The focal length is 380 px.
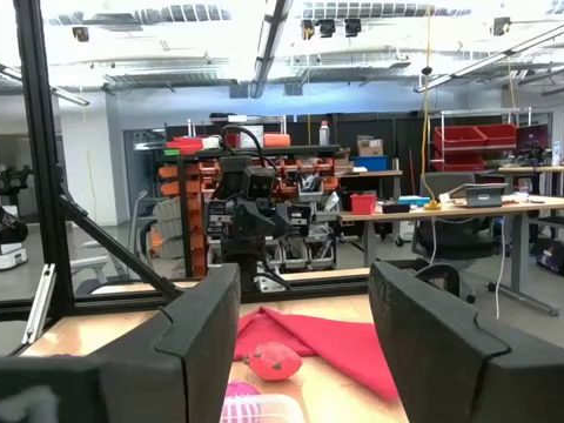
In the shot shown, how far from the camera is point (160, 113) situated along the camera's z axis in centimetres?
532.4

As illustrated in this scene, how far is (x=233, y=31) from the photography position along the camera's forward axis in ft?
13.923

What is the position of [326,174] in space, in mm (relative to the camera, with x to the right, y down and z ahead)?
(292, -248, 2543)

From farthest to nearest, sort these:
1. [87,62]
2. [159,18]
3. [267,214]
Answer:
[87,62] → [159,18] → [267,214]

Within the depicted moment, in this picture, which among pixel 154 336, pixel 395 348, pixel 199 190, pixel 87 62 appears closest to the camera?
pixel 154 336

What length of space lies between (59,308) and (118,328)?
154 mm

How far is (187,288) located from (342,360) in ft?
1.408

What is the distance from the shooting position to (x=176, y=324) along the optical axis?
6.6 cm

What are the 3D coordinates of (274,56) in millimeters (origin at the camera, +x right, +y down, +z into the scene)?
(-104, -2001, 4867)

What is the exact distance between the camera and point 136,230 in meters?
3.439

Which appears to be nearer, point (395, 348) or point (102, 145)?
point (395, 348)

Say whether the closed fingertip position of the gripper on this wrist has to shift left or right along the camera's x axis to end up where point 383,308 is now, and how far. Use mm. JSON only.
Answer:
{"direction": "right", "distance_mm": 19}

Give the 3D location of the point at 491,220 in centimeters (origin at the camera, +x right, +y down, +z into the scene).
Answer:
(181.7, 7.7, 332.1)

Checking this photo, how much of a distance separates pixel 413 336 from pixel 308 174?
97.37 inches

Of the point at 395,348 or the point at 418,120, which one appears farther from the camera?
the point at 418,120

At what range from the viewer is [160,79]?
17.052 feet

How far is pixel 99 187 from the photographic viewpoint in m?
5.194

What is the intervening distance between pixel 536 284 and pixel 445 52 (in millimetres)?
3079

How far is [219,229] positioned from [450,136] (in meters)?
4.432

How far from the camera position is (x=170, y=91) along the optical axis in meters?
5.340

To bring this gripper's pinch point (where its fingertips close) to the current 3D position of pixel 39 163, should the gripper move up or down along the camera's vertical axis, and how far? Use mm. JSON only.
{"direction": "up", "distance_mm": 107}

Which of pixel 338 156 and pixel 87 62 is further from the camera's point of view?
pixel 87 62

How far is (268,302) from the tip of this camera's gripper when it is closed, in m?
0.686

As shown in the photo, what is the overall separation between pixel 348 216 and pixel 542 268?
110.23 inches

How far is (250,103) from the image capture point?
211.64 inches

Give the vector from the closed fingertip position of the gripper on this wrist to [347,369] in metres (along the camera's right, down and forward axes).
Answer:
(0.077, 0.185, 0.377)

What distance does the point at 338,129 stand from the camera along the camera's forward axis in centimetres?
470.4
